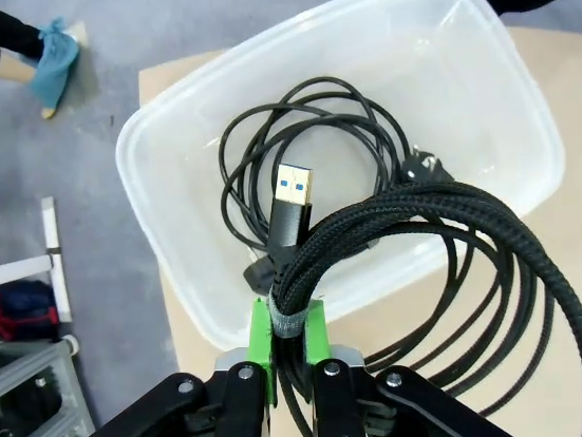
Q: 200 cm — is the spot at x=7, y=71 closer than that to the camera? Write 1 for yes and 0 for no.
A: 1
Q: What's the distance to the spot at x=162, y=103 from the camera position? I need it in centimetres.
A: It's about 27.7 cm away.
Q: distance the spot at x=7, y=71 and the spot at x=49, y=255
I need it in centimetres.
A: It's about 73.0 cm.
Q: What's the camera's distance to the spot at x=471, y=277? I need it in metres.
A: Roughly 0.378 m from the viewpoint.
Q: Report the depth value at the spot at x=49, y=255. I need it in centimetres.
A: It's roughly 130.1 cm from the lens.
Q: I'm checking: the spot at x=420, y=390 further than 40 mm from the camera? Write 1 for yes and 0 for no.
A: 1
